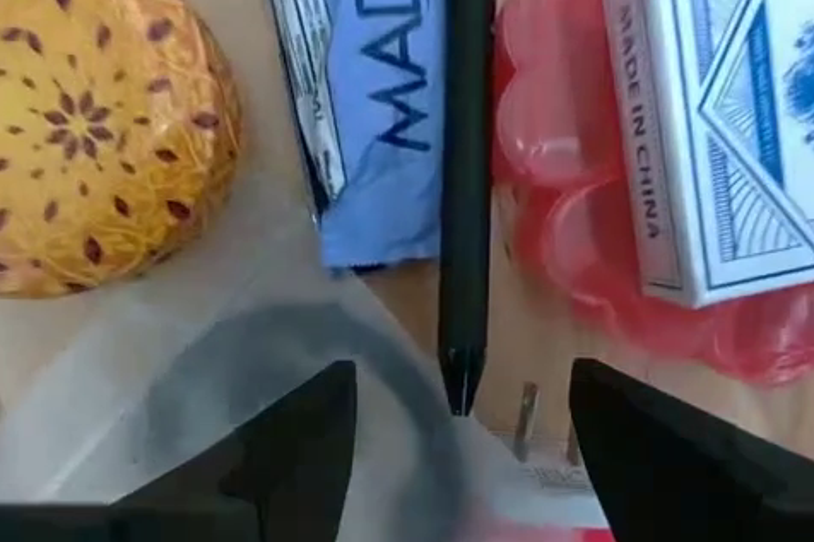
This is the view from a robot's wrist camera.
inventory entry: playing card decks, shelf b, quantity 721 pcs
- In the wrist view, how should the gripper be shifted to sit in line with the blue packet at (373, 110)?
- 0.018m to the left / 0.050m up
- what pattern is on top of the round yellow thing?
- dark petal shapes, flower-like in the middle
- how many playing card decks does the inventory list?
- 721 pcs
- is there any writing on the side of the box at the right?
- yes, there's printed text running along its side.
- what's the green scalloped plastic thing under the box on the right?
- it's red, not green
